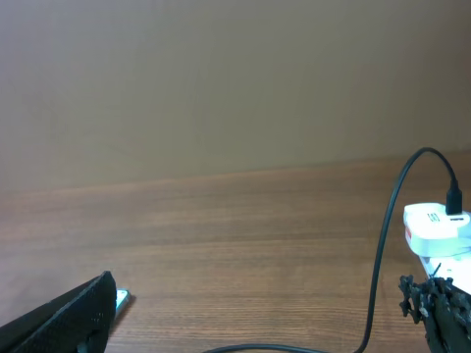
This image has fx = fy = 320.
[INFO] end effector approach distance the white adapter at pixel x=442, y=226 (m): 0.19
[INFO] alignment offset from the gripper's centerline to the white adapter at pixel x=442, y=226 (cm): right by 17 / down by 10
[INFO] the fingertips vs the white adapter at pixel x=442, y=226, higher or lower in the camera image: lower
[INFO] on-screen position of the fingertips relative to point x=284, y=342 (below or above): above
